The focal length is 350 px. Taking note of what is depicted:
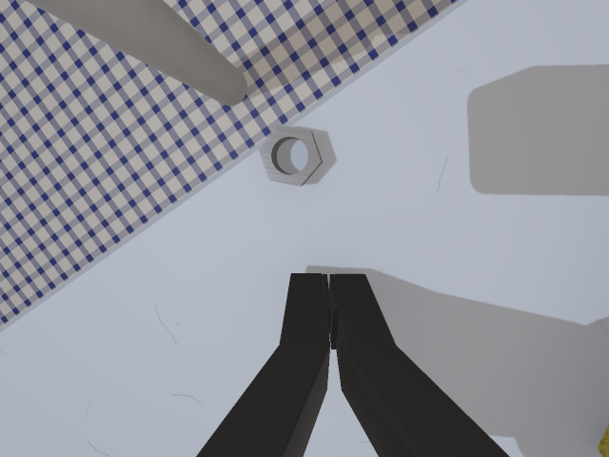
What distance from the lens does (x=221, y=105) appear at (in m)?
0.878

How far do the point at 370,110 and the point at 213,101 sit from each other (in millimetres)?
863

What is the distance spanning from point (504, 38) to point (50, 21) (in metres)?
1.161

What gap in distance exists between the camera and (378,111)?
0.103m

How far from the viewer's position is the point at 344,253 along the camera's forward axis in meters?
0.112

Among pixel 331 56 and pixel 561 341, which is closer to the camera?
pixel 561 341

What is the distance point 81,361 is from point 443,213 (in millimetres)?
139

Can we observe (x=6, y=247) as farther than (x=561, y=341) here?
Yes

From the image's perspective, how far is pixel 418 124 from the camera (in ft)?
0.337

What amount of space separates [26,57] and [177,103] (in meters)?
0.425

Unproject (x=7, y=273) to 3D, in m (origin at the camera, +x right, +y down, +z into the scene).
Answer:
(-0.882, 0.134, 1.031)

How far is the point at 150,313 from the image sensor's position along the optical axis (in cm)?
12.3

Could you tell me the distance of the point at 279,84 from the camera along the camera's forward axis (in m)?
0.854

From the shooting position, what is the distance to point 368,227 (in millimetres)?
110

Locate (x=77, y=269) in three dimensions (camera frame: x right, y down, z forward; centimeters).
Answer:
(-65.5, 11.9, 100.4)

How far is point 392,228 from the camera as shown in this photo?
10.9 cm

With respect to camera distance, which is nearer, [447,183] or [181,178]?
[447,183]
